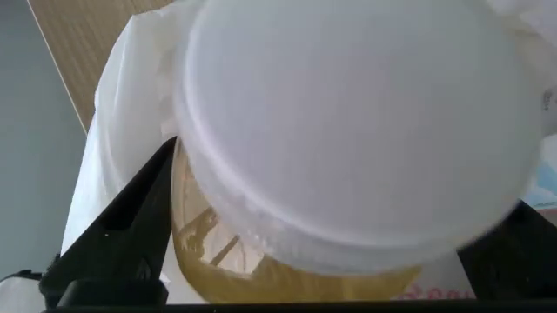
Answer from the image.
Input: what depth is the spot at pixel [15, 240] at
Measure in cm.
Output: 60.0 cm.
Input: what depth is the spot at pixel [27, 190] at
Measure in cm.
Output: 62.8 cm.
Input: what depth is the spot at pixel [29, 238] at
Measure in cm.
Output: 60.3 cm.
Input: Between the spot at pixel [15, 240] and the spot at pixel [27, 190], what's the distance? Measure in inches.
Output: 4.2 in.
